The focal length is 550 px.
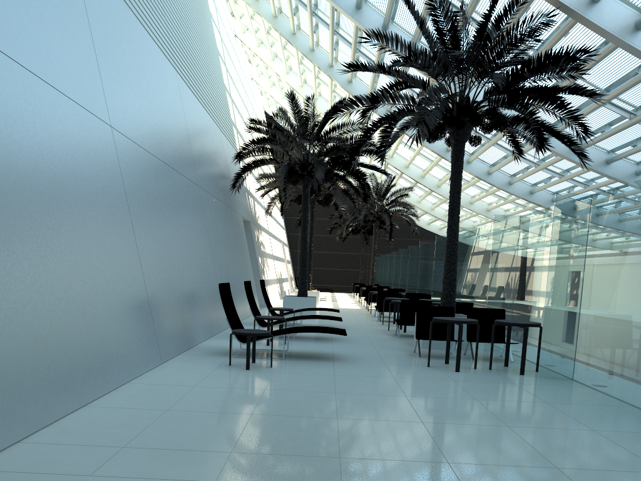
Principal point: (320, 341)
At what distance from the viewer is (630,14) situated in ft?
32.8

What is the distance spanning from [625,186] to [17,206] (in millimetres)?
6783

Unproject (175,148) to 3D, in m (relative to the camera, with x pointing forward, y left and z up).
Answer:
(10.75, 2.85, 3.81)

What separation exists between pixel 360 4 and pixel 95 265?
13.3m

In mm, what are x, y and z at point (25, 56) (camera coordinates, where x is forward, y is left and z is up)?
(5301, 2867, 2771)

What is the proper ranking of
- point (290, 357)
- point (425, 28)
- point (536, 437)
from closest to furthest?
point (536, 437), point (290, 357), point (425, 28)

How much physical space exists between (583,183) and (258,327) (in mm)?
13383

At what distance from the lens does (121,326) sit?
652cm

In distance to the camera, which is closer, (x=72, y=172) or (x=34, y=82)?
(x=34, y=82)

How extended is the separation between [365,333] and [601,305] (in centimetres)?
643

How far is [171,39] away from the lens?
12174mm

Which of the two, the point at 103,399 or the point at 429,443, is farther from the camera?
the point at 103,399

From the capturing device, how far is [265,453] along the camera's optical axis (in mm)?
4156

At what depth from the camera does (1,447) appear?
12.9ft

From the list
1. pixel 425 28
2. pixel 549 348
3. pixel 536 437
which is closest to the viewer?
pixel 536 437

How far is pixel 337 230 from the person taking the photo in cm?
4092

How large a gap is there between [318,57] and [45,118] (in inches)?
737

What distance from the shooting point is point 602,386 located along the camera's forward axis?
7.12m

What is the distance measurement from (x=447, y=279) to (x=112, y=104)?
683 cm

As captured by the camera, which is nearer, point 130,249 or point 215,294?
point 130,249

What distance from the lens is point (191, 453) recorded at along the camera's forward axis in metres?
4.07

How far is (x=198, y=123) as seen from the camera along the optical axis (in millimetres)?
13542

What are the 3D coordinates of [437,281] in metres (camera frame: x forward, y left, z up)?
(16.26, -3.50, 1.80)
